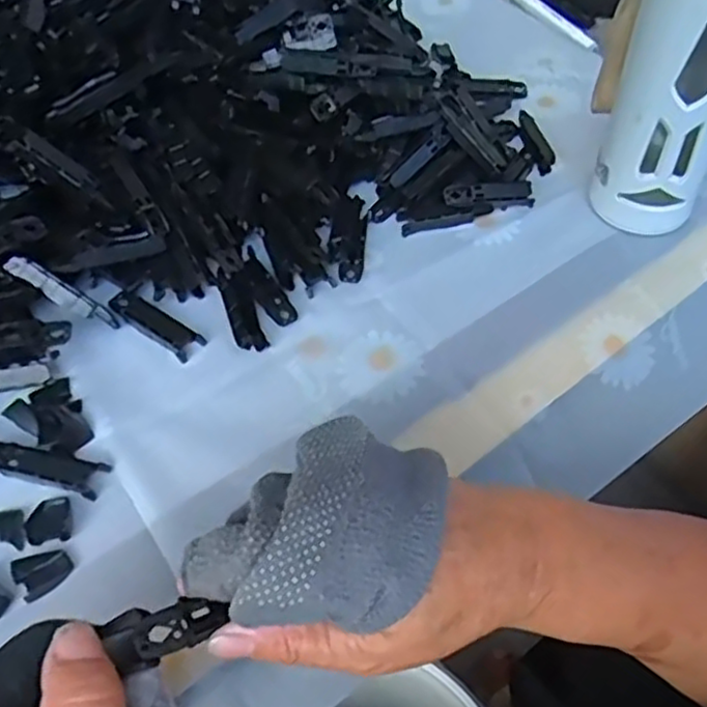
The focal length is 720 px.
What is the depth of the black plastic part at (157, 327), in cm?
42.4
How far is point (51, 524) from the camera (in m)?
0.351
